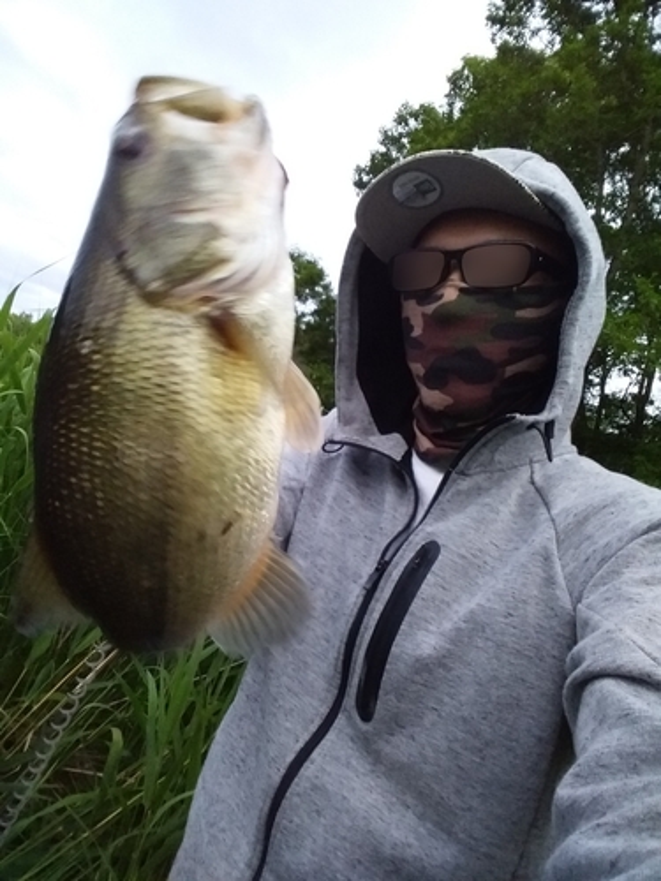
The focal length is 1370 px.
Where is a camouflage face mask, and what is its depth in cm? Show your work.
Position in the image: (478, 358)
Endpoints: (415, 432), (556, 284)
Span in pixels = sqrt((556 - 415)**2 + (432 - 284)**2) = 204 px
Real span ~ 17.6 cm
Depth = focal length * real span / span in pixels = 1370 * 17.6 / 204 = 118.2 cm
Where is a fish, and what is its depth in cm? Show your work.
Position in the image: (170, 393)
Endpoints: (148, 647), (196, 81)
Span in pixels = sqrt((196 - 148)**2 + (647 - 81)**2) = 568 px
Real span ~ 37.5 cm
Depth = focal length * real span / span in pixels = 1370 * 37.5 / 568 = 90.4 cm
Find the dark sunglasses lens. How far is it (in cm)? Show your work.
Position in the image: (496, 265)
Endpoints: (464, 268), (529, 261)
Span in pixels = sqrt((529 - 464)**2 + (268 - 261)**2) = 65 px
Real span ~ 5.6 cm
Depth = focal length * real span / span in pixels = 1370 * 5.6 / 65 = 118.0 cm
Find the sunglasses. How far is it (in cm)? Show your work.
Position in the image: (473, 266)
Endpoints: (390, 270), (564, 266)
Span in pixels = sqrt((564 - 390)**2 + (270 - 266)**2) = 174 px
Real span ~ 15.0 cm
Depth = focal length * real span / span in pixels = 1370 * 15.0 / 174 = 118.1 cm
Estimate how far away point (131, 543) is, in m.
0.881
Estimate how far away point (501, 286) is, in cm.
117.2
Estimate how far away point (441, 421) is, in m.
1.168
